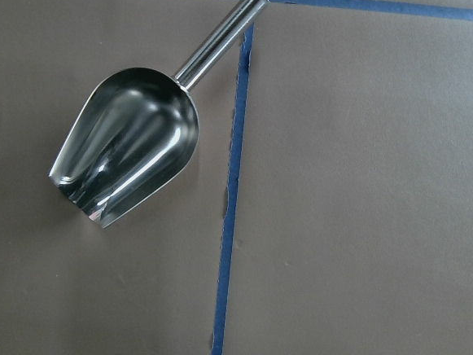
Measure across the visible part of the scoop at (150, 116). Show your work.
True span ≈ 23.6 cm
Edges: (69, 198), (267, 0)
Apparent span = √((267 - 69)² + (198 - 0)²) = 280 px
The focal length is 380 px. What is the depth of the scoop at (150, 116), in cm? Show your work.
Depth = focal length · true span / apparent span = 380 · 23.6 / 280 = 32.0 cm
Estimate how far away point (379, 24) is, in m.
0.345
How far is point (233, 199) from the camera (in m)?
0.349
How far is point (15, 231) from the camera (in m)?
0.351
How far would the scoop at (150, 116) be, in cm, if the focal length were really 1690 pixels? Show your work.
Depth = focal length · true span / apparent span = 1690 · 23.6 / 280 = 142.4 cm
